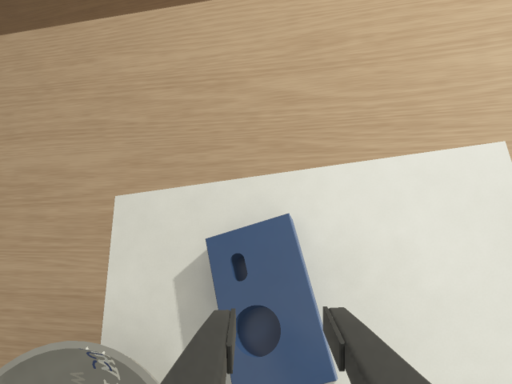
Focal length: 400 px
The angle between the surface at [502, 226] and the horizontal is 0 deg.
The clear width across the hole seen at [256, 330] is 2.7 cm.
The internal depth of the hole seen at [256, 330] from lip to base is 1.2 cm.
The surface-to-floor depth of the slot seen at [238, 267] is 1.1 cm.
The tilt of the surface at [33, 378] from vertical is 38 deg.
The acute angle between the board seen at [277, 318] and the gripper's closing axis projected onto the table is 78 deg.
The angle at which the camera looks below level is 65 deg.
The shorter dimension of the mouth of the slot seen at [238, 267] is 0.9 cm.
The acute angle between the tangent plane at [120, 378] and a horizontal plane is 44 deg.
